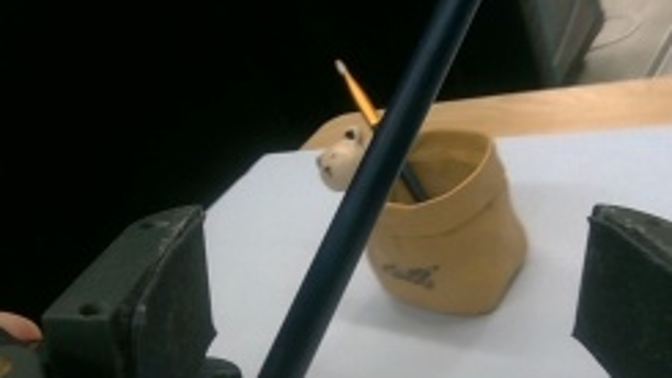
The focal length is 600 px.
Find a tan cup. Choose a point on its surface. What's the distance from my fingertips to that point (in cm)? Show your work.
Where the fingertips would meet: at (400, 297), depth ≈ 11.2 cm
Tan cup: at (451, 228), depth ≈ 27.5 cm
Ahead = object depth − fingertip depth = 27.5 − 11.2 = 16.3 cm
Right of the fingertips ≈ 3.6 cm
Down from the fingertips ≈ -2.2 cm
Total distance = √(ahead² + right² + down²) = √(16.3² + 3.6² + (-2.2)²) = 16.8 cm
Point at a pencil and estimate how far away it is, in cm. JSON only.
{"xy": [377, 193], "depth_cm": 9.6}
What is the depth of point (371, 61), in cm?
143.5
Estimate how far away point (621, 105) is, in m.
0.44
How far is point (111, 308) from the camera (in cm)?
7.0
